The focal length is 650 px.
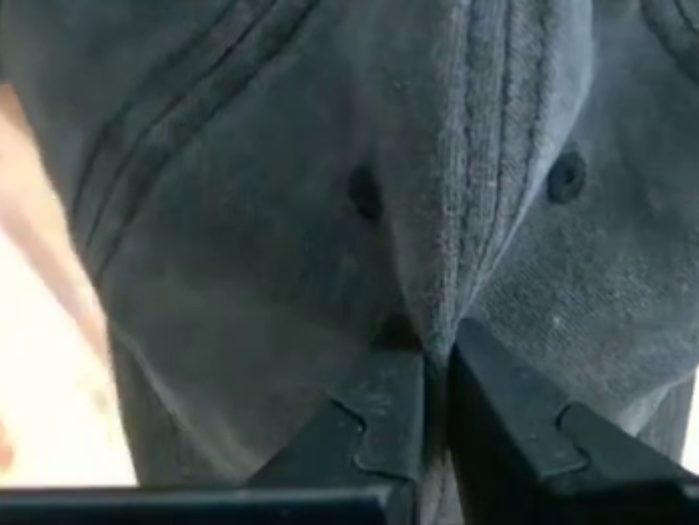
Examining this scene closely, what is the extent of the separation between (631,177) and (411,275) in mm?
46

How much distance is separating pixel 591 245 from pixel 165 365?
0.080m

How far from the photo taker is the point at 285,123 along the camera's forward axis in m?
0.112

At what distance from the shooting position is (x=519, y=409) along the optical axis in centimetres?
7.1

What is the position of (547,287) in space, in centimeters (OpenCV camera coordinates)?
(3.3, 0.4, 10.7)

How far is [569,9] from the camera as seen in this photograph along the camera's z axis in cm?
9.6

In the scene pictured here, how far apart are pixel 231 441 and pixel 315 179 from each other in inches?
1.98

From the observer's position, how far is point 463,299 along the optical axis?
9.4cm

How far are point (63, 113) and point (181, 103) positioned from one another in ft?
0.086

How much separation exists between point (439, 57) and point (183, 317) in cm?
6.5

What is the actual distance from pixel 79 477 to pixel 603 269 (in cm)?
32.3

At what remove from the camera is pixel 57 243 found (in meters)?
0.411

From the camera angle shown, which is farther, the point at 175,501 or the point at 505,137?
the point at 505,137

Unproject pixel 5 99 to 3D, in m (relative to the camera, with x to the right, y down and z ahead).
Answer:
(-0.242, -0.115, 0.460)

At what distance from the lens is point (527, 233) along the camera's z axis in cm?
10.5

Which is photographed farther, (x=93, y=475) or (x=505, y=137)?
(x=93, y=475)

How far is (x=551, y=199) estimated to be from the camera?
0.106 m

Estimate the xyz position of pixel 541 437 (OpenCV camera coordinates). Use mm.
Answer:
(19, 18, 65)

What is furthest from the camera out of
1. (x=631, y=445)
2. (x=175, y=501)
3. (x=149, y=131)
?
(x=149, y=131)

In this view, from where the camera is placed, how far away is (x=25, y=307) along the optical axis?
391 mm

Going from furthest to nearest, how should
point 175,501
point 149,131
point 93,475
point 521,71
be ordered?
point 93,475 → point 149,131 → point 521,71 → point 175,501

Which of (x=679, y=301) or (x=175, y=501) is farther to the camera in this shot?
(x=679, y=301)

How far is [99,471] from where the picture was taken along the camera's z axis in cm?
35.2
